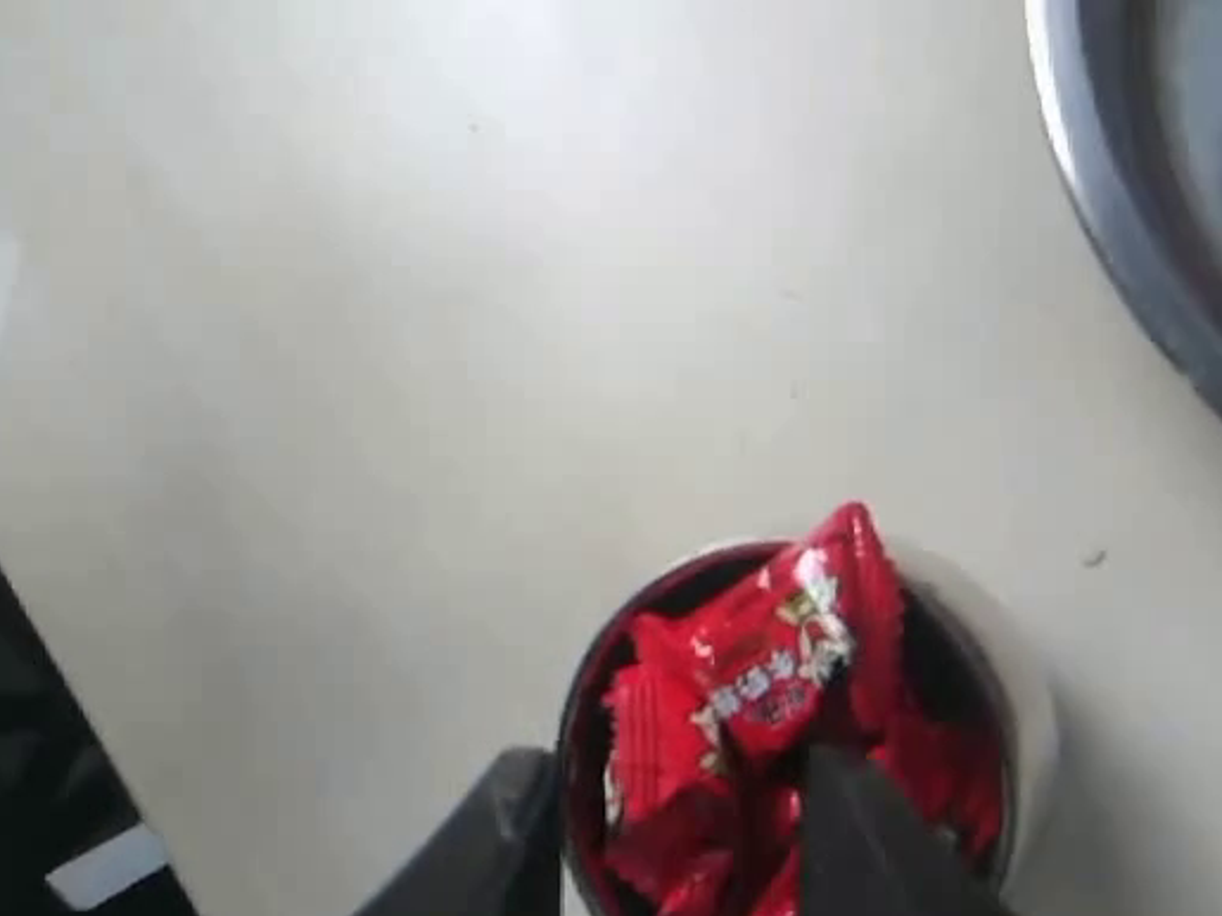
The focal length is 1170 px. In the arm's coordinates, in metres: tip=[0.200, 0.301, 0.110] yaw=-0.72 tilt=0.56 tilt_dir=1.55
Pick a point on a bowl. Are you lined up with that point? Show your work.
Bowl: at (940, 651)
Going straight down, the gripper lands at: (786, 780)
Gap right in the image ≈ 0.019 m
Gap up in the image ≈ 0.018 m
Image right, in the arm's axes = (cos(yaw), sin(yaw)) = (cos(-0.72), sin(-0.72)) = (0.752, -0.659)
Image up, in the arm's axes = (-sin(yaw), cos(yaw)) = (0.659, 0.752)
Move = gap right * image right + gap up * image up = 0.019 * (0.752, -0.659) + 0.018 * (0.659, 0.752) = (0.026, 0.001) m
New position = tip + move = (0.200, 0.301) + (0.026, 0.001) = (0.226, 0.302) m
Distance to move = sqrt(0.026^2 + 0.001^2) = 0.026 m
Lined up (within 0.02 m)? 0.026 >= 0.02, so no
